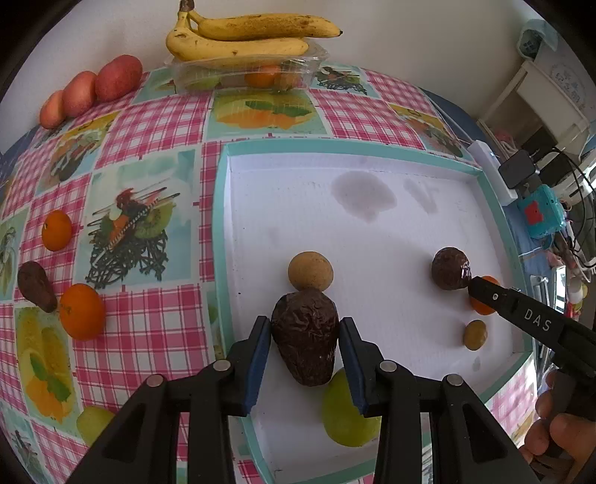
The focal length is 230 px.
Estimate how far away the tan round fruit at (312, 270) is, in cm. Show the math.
True size ≈ 2.7 cm
Endpoints: (287, 269), (333, 272)
Size in the image = √((333 − 287)² + (272 − 269)²) = 46 px
Depth = focal length × true size ÷ size in the image = 230 × 2.7 ÷ 46 = 13.5 cm
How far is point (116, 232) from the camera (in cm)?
13.7
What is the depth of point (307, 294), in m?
0.118
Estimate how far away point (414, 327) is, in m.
0.155
